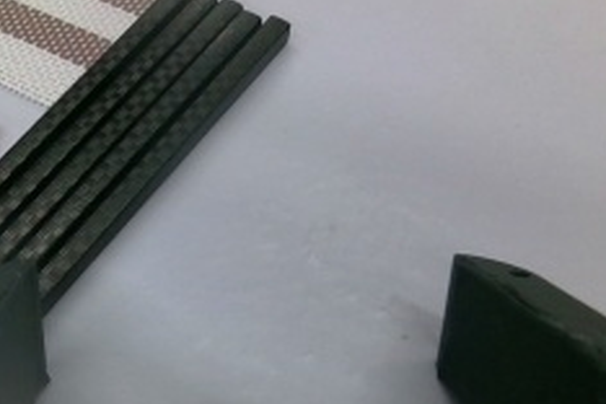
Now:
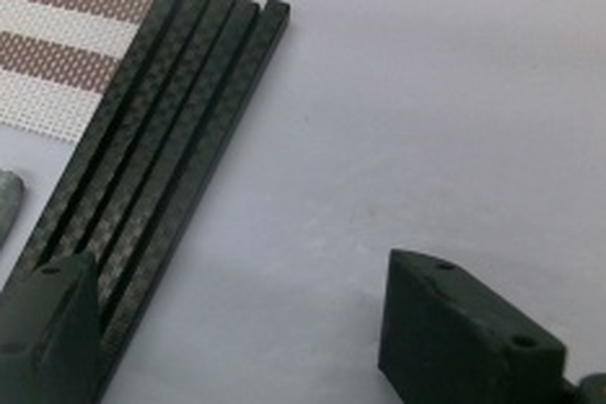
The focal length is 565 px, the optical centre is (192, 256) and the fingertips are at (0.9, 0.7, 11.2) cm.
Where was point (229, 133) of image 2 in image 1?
[204, 125]
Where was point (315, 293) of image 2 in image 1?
[257, 294]
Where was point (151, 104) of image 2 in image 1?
[134, 85]
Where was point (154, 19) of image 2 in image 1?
[156, 11]
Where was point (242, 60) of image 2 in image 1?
[233, 62]
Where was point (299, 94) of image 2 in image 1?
[282, 106]
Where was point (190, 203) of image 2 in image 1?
[147, 182]
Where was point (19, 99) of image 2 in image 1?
[8, 60]
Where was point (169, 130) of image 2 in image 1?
[145, 111]
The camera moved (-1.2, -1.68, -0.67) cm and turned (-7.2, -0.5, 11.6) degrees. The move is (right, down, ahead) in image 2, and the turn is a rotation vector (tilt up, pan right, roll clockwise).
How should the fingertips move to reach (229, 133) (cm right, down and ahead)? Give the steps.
Match in image 1: (204, 125)
Lens distortion: small
Corrected for the turn = (204, 125) rotated by (7.2, 0.5, -11.6) degrees = (174, 48)
Shift in y = 48 - 133 = -85 px
Pixels from centre = 48 - 256 = -208 px
Depth = (focal length × move down - pixels from centre × move ahead) / shift = (565 × (-1.68) - (-208) × (-0.67)) / (-85) = (-949.2 - 139.36) / (-85) = -1088.56 / (-85) = 12.8 cm
Right of the camera = (x - centre x) × depth / focal length = (229 - 192) × 12.8 / 565 = 0.8 cm
Down from the camera = (y - centre y) × depth / focal length = (133 - 256) × 12.8 / 565 = -2.8 cm
From the fingertips = (right, down, depth) - fingertips = (0.8, -2.8, 12.8) - (0.9, 0.7, 11.2) = (-0.1, -3.5, 1.6) cm
If I closed now, would that point be between the fingertips? no
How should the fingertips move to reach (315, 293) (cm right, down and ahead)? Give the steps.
Match in image 1: (257, 294)
Lens distortion: small
Corrected for the turn = (257, 294) rotated by (7.2, 0.5, -11.6) degrees = (261, 209)
Shift in y = 209 - 293 = -84 px
Pixels from centre = 209 - 256 = -47 px
Depth = (focal length × move down - pixels from centre × move ahead) / shift = (565 × (-1.68) - (-47) × (-0.67)) / (-84) = (-949.2 - 31.49) / (-84) = -980.69 / (-84) = 11.7 cm
Right of the camera = (x - centre x) × depth / focal length = (315 - 192) × 11.7 / 565 = 2.5 cm
Down from the camera = (y - centre y) × depth / focal length = (293 - 256) × 11.7 / 565 = 0.8 cm
From the fingertips = (right, down, depth) - fingertips = (2.5, 0.8, 11.7) - (0.9, 0.7, 11.2) = (1.6, 0.1, 0.5) cm
If I closed now, would that point be between the fingertips? yes
